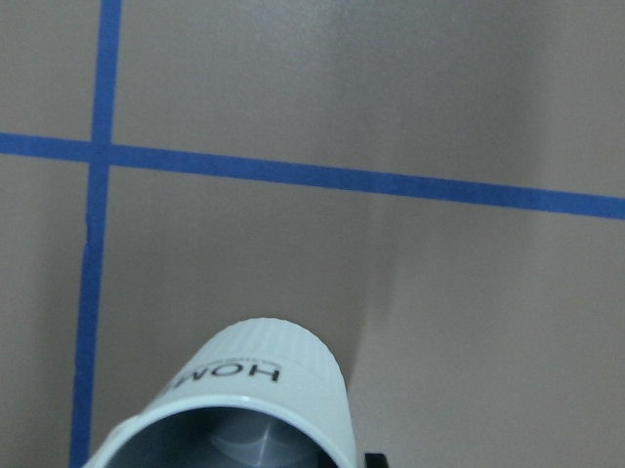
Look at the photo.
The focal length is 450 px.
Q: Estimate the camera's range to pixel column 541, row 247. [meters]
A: approximately 0.216 m
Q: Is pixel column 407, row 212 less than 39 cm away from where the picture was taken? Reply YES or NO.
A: YES
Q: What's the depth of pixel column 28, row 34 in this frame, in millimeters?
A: approximately 215 mm
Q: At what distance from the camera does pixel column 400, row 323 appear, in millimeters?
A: approximately 220 mm
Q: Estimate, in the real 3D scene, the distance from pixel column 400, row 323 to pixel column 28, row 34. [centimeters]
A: approximately 22.7 cm
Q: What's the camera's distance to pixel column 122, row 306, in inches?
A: approximately 8.8 in
